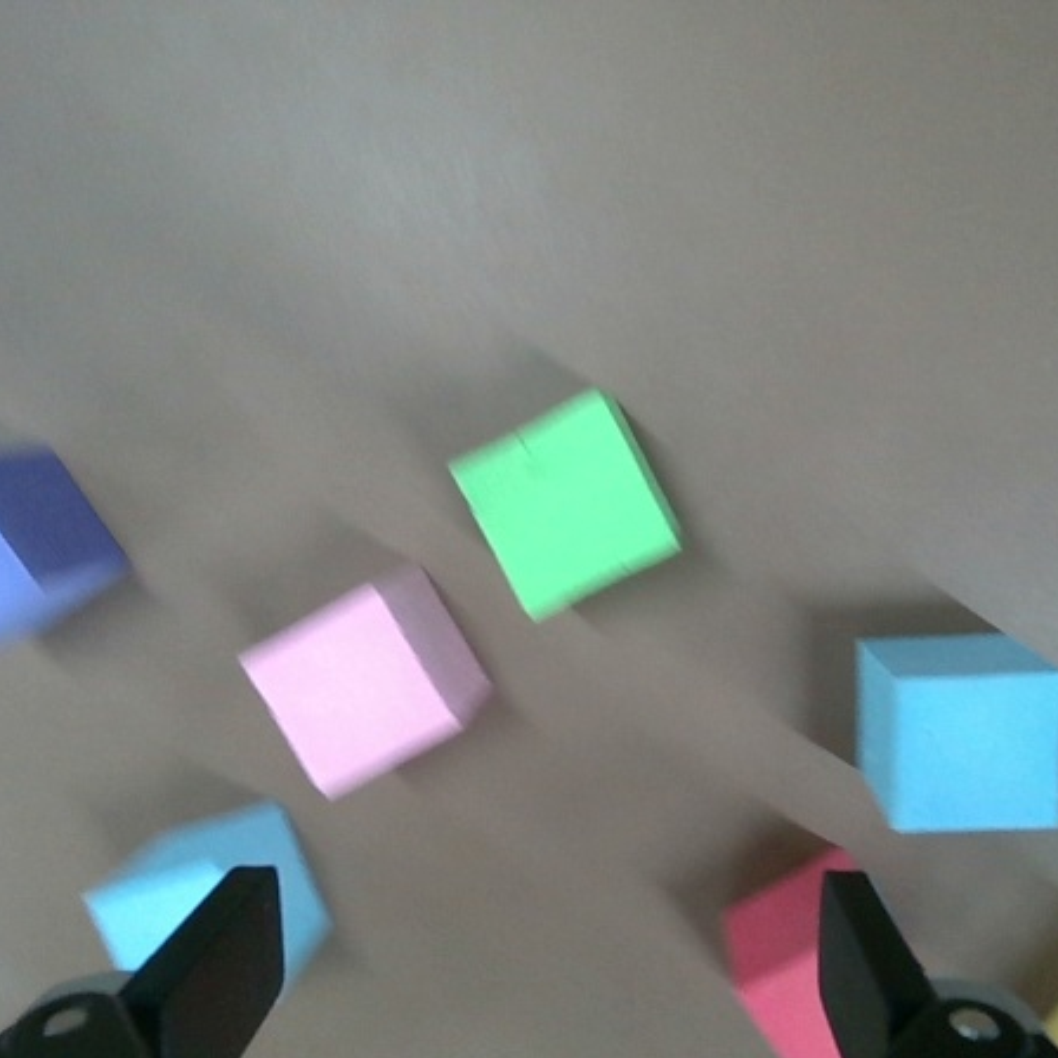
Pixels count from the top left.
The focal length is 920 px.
To slide the green cube seen at <570, 508> away from the pink cube seen at <371, 678>, which way should I push it, left or right, from the camera's view?
A: left
B: right
B
Would a gripper moving from the green cube seen at <570, 508> to the pink cube seen at <371, 678> need to go leftward in the frame?
A: yes
B: no
A
